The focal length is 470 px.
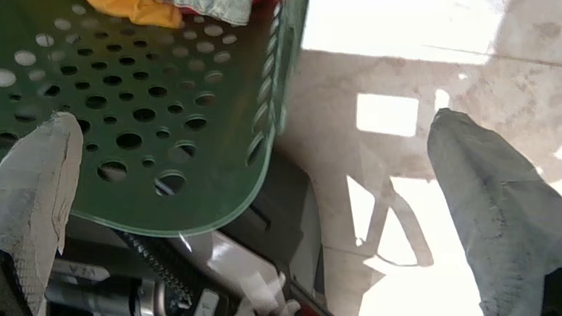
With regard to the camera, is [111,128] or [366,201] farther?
[366,201]

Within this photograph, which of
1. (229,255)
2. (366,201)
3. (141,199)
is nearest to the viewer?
(141,199)

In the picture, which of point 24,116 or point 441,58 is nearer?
point 24,116

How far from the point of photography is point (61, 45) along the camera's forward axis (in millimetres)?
376

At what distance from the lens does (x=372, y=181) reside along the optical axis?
643mm

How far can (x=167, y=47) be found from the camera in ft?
1.306

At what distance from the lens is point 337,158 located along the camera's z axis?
629mm

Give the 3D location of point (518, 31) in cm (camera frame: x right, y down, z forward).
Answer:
(23.2, -12.5, 49.1)

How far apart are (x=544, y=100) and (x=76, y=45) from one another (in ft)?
1.567

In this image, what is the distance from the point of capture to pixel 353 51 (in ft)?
1.760

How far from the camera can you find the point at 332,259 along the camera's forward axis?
2.449 feet

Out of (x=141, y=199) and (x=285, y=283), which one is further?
(x=285, y=283)

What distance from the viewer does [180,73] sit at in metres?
0.375

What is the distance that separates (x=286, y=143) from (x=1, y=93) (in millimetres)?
380

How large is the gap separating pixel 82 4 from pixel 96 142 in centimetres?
18.3

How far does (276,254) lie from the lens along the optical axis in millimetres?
420

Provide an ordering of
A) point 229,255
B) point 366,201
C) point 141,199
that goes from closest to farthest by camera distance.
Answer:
1. point 141,199
2. point 229,255
3. point 366,201

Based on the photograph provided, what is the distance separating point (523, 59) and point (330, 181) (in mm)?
267

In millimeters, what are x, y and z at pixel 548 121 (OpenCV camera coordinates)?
(286, -41, 546)

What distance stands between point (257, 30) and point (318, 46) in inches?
5.40

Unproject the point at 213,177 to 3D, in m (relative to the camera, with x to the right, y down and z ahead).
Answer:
(-0.044, 0.012, 0.294)

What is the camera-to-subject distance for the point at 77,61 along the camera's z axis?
1.199 ft

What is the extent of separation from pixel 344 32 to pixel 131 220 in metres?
0.346
